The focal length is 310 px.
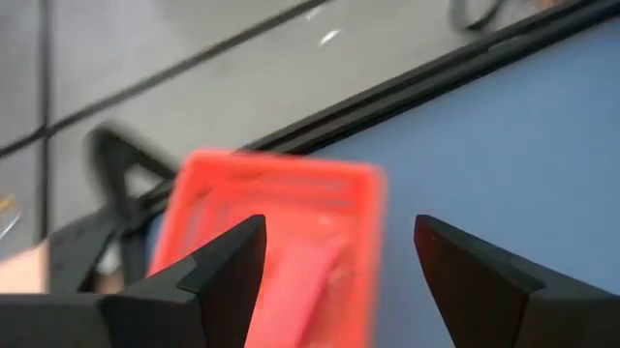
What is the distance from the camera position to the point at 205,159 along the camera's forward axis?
7.46 inches

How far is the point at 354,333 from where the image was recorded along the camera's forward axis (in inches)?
5.88

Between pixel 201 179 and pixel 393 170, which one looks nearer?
pixel 201 179

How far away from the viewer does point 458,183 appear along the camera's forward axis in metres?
0.21

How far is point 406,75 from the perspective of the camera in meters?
0.23

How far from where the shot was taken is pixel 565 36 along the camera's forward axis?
23.2cm

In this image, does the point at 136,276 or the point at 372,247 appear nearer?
the point at 372,247

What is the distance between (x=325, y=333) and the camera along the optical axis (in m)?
0.17

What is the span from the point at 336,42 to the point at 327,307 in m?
1.35

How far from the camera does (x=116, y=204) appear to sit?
22.9 centimetres

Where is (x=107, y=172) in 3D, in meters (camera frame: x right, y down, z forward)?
(-0.157, -0.003, 0.237)

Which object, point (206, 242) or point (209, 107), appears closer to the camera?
point (206, 242)

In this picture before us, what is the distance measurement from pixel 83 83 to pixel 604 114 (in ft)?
6.61

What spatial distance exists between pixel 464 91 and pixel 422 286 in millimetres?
146

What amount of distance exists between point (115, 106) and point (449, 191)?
5.546ft

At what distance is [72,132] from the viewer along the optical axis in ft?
4.91

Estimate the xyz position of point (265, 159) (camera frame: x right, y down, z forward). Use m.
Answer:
(-0.027, -0.010, 0.182)

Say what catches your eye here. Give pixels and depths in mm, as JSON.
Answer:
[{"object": "pink block", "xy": [305, 275], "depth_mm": 177}]
